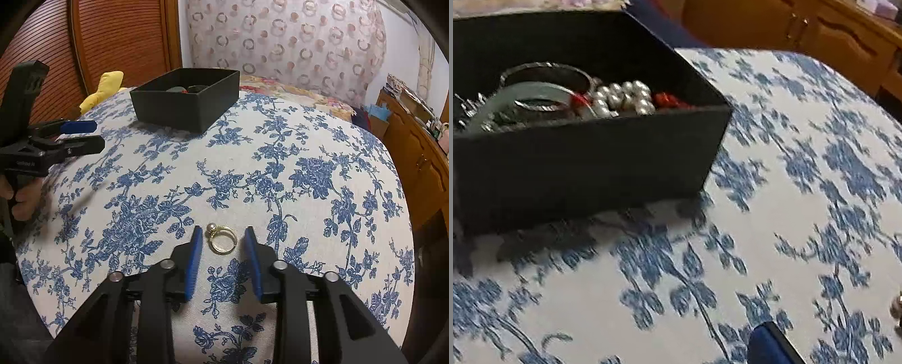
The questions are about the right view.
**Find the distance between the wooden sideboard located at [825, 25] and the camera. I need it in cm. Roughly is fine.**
135 cm

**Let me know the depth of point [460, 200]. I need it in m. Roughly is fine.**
0.15 m

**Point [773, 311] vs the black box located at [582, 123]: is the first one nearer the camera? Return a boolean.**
false

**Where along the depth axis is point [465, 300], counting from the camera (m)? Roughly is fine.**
0.14 m

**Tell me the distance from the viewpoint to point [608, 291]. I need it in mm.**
167 mm

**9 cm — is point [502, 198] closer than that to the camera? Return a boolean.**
false

